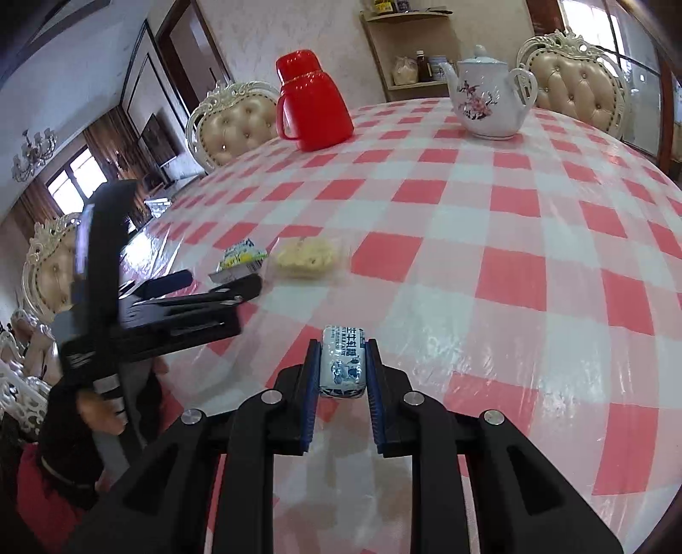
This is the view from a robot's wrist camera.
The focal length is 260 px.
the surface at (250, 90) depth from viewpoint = 996 millimetres.
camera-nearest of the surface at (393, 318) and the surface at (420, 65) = The surface at (393, 318).
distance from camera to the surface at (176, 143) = 2395 millimetres.
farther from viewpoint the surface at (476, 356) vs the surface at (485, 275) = The surface at (485, 275).
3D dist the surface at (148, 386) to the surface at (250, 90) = 1385 millimetres.
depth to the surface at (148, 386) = 139 millimetres.
